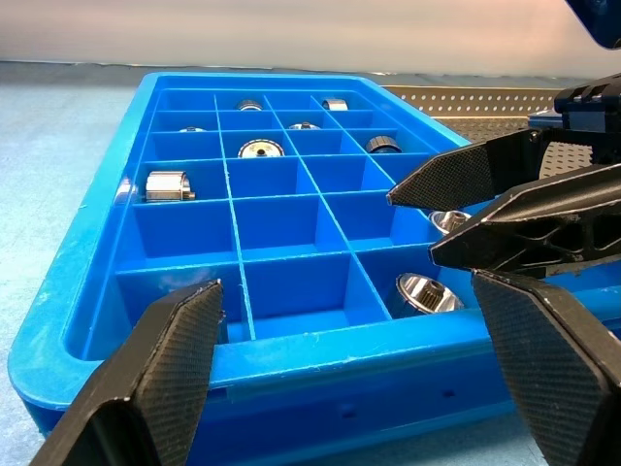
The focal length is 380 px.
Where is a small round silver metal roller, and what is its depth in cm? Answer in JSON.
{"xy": [259, 148], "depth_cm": 27.5}
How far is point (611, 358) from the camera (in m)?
0.060
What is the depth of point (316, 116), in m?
0.350
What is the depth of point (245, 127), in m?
0.328
